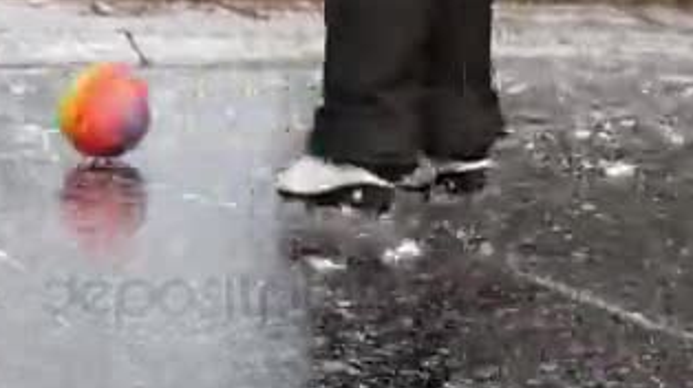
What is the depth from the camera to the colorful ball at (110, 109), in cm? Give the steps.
Opposite edges: (104, 62), (104, 158)
Physical size across the line of sight ≈ 17.8 cm
Size in the image = 158 - 62 = 96 px
Focal length ≈ 1830 px
Depth = focal length * physical size / size in the image = 1830 * 17.8 / 96 = 339.3 cm
